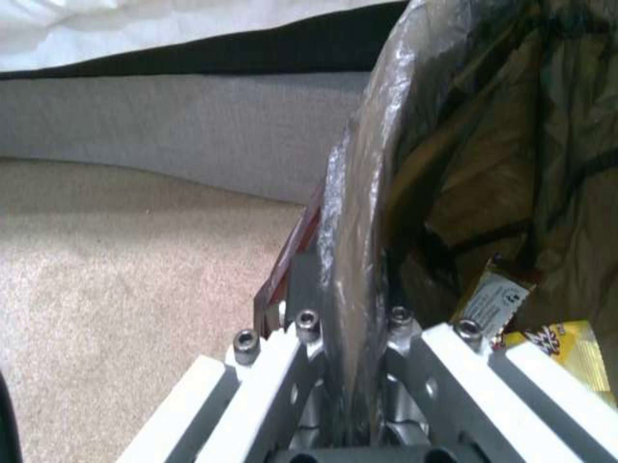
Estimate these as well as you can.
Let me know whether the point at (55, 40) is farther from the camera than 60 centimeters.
no
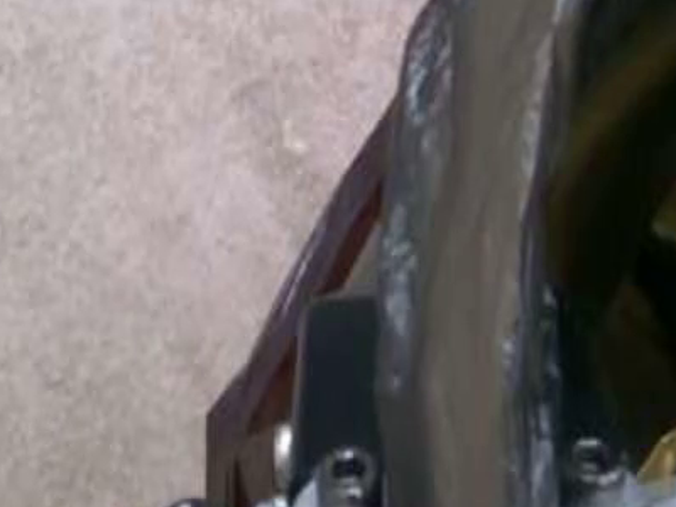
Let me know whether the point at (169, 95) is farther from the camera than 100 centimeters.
no
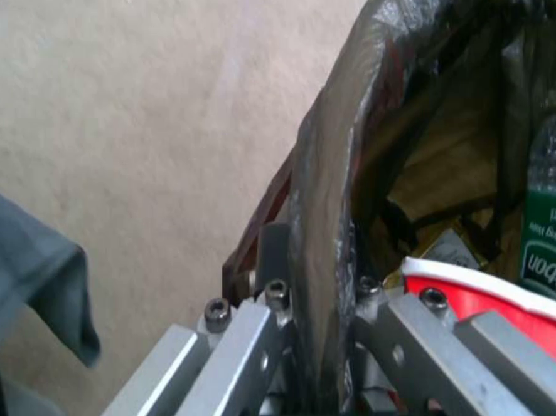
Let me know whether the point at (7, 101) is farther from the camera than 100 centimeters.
no
